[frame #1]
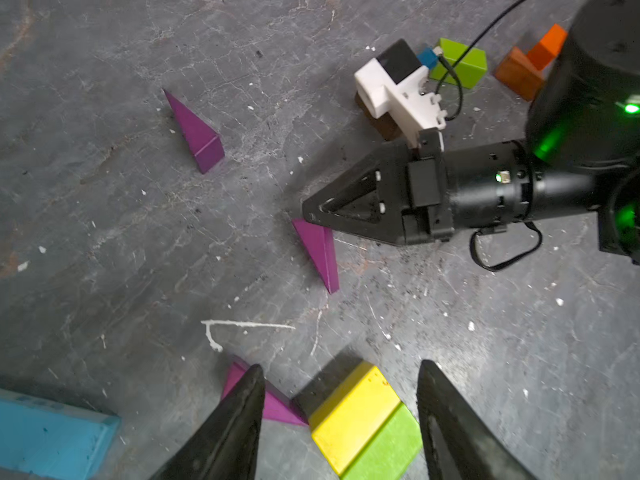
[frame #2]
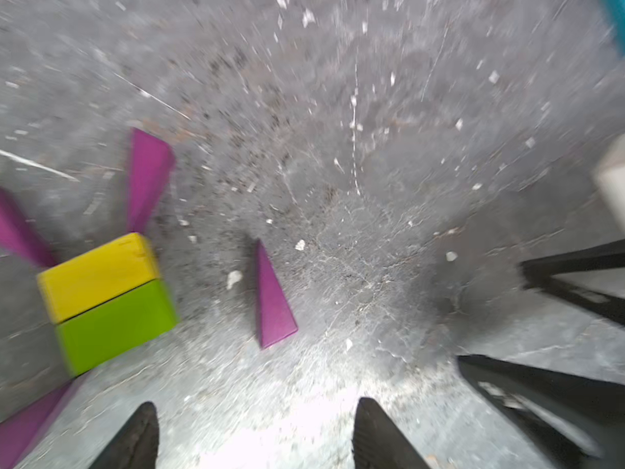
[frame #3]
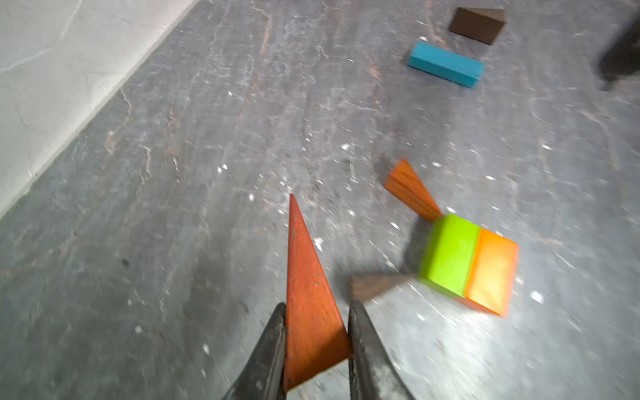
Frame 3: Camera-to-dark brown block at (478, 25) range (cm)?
About 30.5 cm.

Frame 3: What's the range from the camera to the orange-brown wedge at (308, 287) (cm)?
About 8.1 cm.

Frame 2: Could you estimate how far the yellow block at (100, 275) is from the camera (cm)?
About 18.3 cm.

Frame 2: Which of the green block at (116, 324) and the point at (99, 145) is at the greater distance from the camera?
The point at (99, 145).

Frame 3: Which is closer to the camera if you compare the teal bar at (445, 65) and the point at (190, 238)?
The point at (190, 238).

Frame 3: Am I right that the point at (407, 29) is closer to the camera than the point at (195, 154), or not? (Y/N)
N.

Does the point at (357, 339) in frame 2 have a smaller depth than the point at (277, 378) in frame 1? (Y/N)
N.

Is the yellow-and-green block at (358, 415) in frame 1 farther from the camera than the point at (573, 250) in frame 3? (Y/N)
N.

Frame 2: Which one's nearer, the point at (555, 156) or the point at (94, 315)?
The point at (94, 315).

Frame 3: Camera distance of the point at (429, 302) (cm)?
About 20.3 cm.

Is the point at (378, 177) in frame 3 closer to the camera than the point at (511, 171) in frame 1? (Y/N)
N.

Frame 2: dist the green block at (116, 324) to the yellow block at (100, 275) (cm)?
About 2.9 cm.

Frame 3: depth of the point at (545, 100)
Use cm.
About 27.7 cm.

